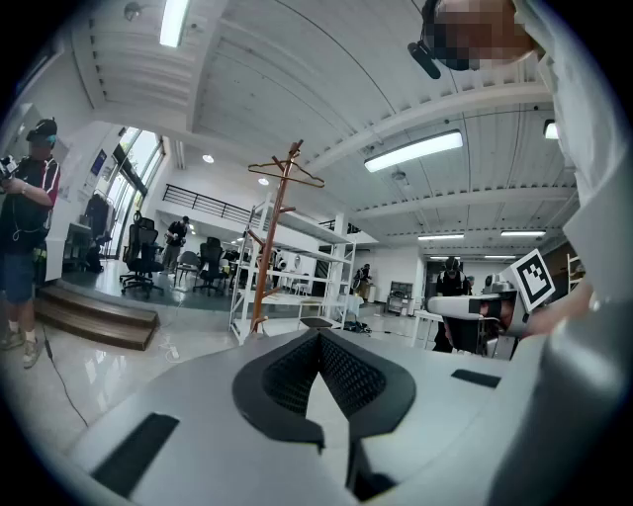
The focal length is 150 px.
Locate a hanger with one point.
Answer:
(289,176)

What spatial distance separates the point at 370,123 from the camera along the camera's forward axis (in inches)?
55.22

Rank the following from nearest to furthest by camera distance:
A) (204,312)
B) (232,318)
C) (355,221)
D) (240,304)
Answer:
(204,312)
(232,318)
(240,304)
(355,221)

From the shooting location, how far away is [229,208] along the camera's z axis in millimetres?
6767

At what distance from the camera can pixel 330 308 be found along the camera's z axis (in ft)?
10.716

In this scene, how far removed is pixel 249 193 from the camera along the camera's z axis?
281.33 inches

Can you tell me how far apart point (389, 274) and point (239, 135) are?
19.922 ft

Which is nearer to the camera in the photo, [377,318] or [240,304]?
[240,304]

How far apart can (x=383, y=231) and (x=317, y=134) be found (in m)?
3.844

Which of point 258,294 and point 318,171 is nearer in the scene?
point 258,294

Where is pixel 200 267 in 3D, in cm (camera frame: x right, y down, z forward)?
(-232.5, 26.3, 252.1)

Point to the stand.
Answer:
(272,257)

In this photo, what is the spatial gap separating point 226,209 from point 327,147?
6.626 m

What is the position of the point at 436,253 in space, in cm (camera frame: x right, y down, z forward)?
(493.4, -2.8, 520.5)

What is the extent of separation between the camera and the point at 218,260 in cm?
261.3

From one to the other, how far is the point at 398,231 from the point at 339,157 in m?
3.527

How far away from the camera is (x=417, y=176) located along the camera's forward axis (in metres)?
2.077

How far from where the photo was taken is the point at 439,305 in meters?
0.163

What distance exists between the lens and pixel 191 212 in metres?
5.550
